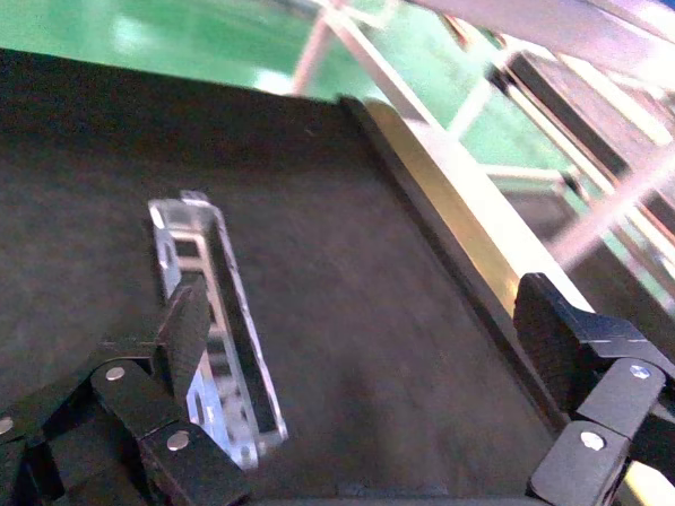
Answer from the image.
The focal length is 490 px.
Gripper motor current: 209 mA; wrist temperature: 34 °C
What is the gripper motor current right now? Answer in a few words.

209 mA

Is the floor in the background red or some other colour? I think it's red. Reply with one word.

Green

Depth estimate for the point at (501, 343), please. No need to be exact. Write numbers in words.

Thirty-two centimetres

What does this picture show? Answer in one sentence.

It shows a robot gripper's open black fingers above a dark surface with a slim, slotted metal part on it.

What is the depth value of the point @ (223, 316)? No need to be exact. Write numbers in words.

Twenty-four centimetres

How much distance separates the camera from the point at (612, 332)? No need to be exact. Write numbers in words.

Twelve centimetres

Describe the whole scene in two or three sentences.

A black two-fingered gripper is held over a dark, flat surface where a long, narrow silvery metal frame with openings is lying. A raised edge with a pale rail and a gold-coloured strip runs along the right side of the surface. Beyond it are a shiny green floor and some blurry pale tubular framework.

